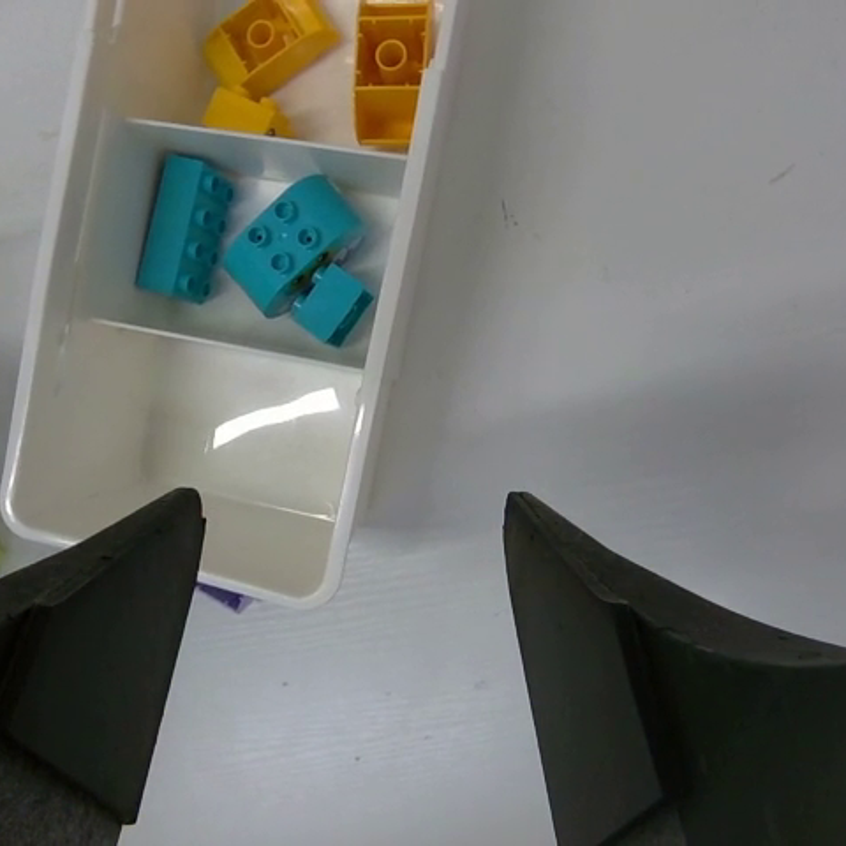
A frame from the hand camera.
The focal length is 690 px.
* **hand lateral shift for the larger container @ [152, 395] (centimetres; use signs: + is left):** 11
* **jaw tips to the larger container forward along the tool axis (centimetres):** 16
